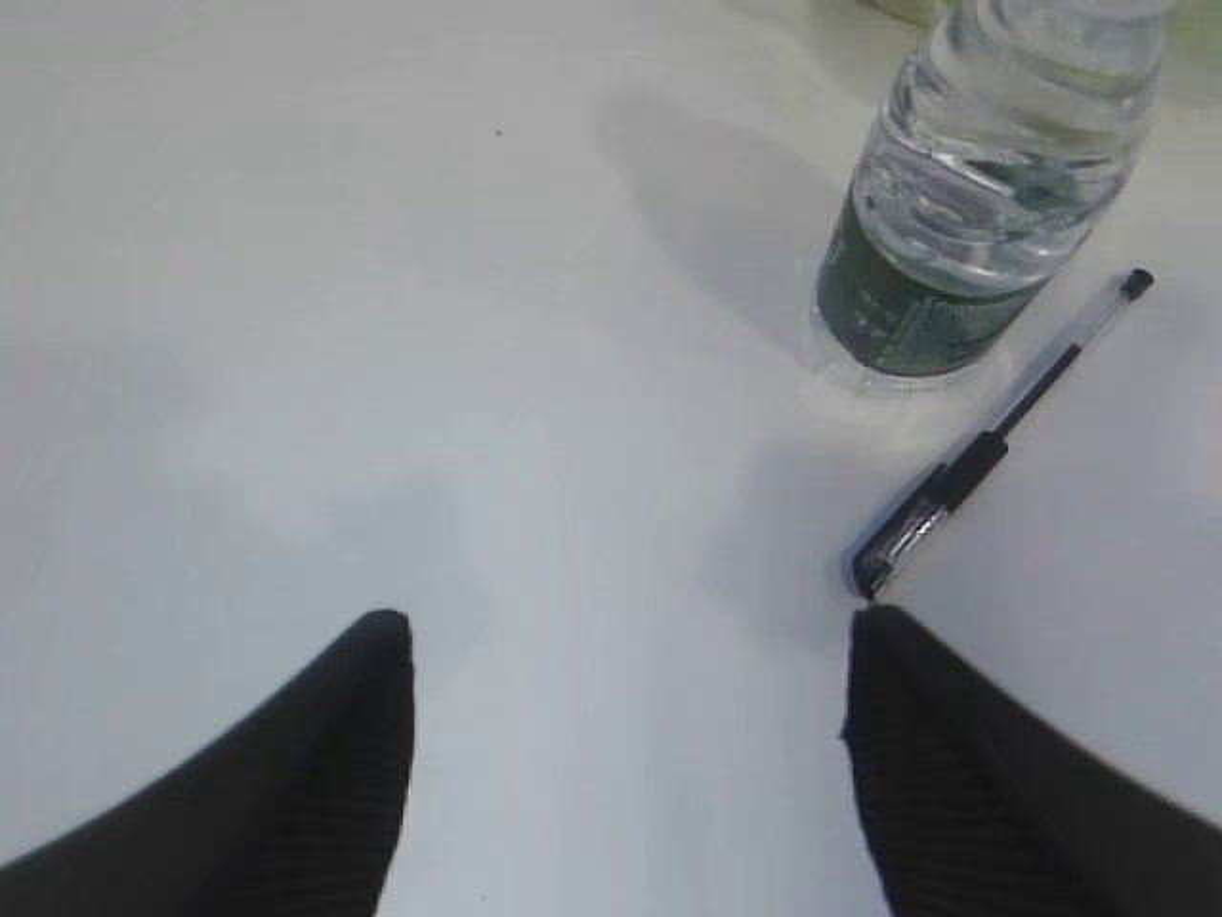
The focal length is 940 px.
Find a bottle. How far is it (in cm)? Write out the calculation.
Position in the image: (1012, 125)
Endpoints: (874, 122), (1099, 219)
Span in the image = √((1099 - 874)² + (219 - 122)²) = 245 px
Actual span ≈ 5.6 cm
Distance = focal length · actual span / span in the image = 940 · 5.6 / 245 = 21.5 cm
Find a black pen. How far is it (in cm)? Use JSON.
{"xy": [940, 495], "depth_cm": 30.0}
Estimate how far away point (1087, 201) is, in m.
0.207
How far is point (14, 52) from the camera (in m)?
0.375
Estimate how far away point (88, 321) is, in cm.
33.4
